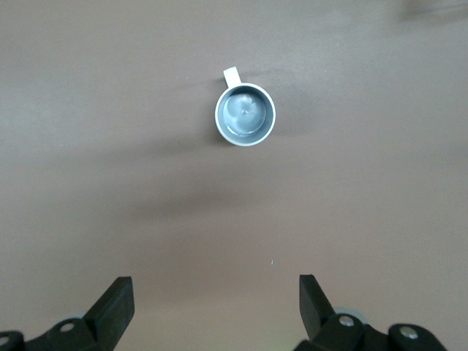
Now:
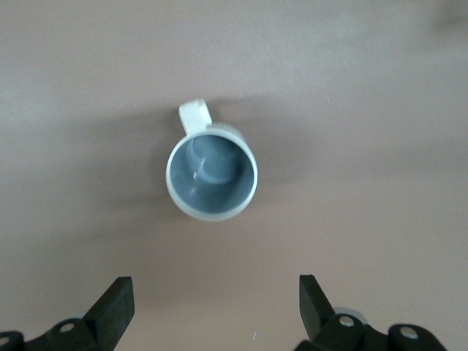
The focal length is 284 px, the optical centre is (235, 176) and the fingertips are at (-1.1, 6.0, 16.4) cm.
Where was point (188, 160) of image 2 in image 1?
[225, 115]
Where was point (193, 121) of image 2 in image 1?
[232, 81]
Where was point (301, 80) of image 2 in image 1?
[306, 58]
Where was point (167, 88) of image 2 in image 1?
[211, 64]
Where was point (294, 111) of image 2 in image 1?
[301, 81]
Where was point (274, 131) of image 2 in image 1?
[287, 96]
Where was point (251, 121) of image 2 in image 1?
[270, 88]
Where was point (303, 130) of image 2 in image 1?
[309, 95]
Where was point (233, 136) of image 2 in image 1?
[261, 89]
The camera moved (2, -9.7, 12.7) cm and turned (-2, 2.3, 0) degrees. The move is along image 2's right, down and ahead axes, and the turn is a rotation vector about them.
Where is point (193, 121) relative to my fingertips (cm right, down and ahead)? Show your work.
Same point in image 1: (232, 81)
Lens distortion: small
Corrected for the turn = (232, 81) rotated by (2, -2.3, 0) degrees = (220, 70)
Parallax in y = 70 - 121 = -51 px
Pixels from centre = 70 - 176 = -106 px
Depth = (focal length × move down - pixels from centre × move ahead) / parallax = (284 × (-9.7) - (-106) × 12.7) / (-51) = (-2754.8 - (-1346.2)) / (-51) = -1408.6 / (-51) = 27.6 cm
Right of the camera = (x - centre x) × depth / focal length = (193 - 235) × 27.6 / 284 = -4.1 cm
Down from the camera = (y - centre y) × depth / focal length = (121 - 176) × 27.6 / 284 = -5.3 cm
Offset = (right, down, depth) - fingertips = (-4.1, -5.3, 27.6) - (-1.1, 6.0, 16.4) = (-3.0, -11.3, 11.2) cm
Would the fingertips close on that exact spot? no
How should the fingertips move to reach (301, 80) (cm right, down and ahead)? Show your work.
Same point in image 1: (306, 58)
Lens distortion: small
Corrected for the turn = (306, 58) rotated by (2, -2.3, 0) degrees = (295, 47)
Parallax in y = 47 - 80 = -33 px
Pixels from centre = 47 - 176 = -129 px
Depth = (focal length × move down - pixels from centre × move ahead) / parallax = (284 × (-9.7) - (-129) × 12.7) / (-33) = (-2754.8 - (-1638.3)) / (-33) = -1116.5 / (-33) = 33.8 cm
Right of the camera = (x - centre x) × depth / focal length = (301 - 235) × 33.8 / 284 = 7.9 cm
Down from the camera = (y - centre y) × depth / focal length = (80 - 176) × 33.8 / 284 = -11.4 cm
Offset = (right, down, depth) - fingertips = (7.9, -11.4, 33.8) - (-1.1, 6.0, 16.4) = (9.0, -17.4, 17.4) cm
Would the fingertips close on that exact spot? no
